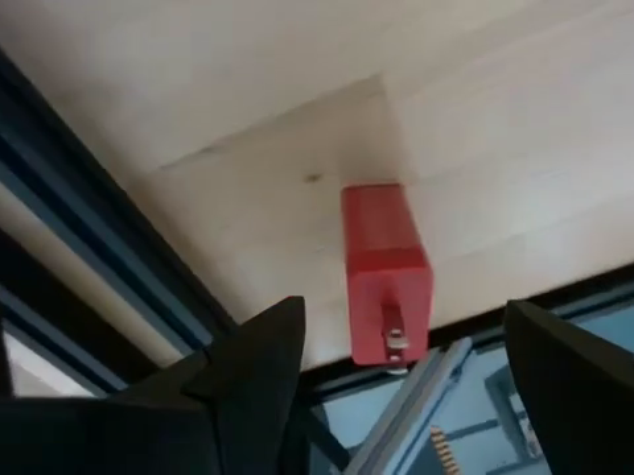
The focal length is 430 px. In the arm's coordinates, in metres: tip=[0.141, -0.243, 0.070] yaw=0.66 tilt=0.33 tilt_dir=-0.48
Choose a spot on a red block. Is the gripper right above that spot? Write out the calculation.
Red block: pixel (387, 264)
Going straight down, the gripper lands at: (378, 233)
Gap right in the image ≈ 0.001 m
Gap up in the image ≈ -0.006 m
Image right, in the arm's axes = (cos(yaw), sin(yaw)) = (cos(0.66), sin(0.66)) = (0.790, 0.613)
Image up, in the arm's axes = (-sin(yaw), cos(yaw)) = (-0.613, 0.790)
Move = gap right × image right + gap up × image up = 0.001 × (0.790, 0.613) + (-0.006) × (-0.613, 0.790) = (0.004, -0.004) m
Target = tip + move = (0.141, -0.243) + (0.004, -0.004) = (0.145, -0.247) m
Length of the move = √(0.004² + (-0.004)²) = 0.006 m
Lined up (within 0.02 m)? 0.006 < 0.02, so yes
